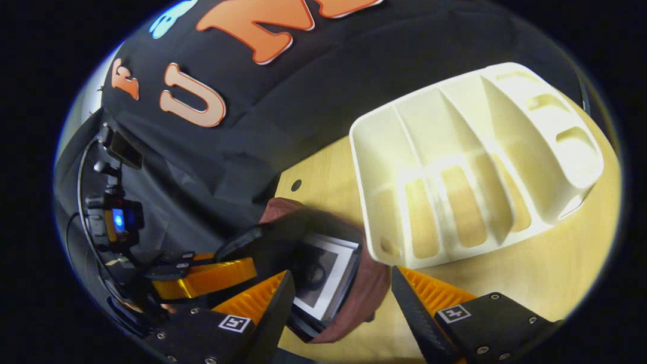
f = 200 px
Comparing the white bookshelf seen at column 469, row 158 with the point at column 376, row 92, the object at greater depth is the point at column 376, row 92.
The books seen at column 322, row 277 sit 32.7 centimetres from the camera.
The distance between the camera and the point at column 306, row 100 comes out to 49.1 centimetres.
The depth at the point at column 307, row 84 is 44.1 centimetres.
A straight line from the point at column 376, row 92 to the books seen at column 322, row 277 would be 51.8 centimetres long.
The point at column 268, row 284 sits 11.5 centimetres from the camera.
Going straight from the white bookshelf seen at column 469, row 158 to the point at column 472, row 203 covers 10.3 centimetres.
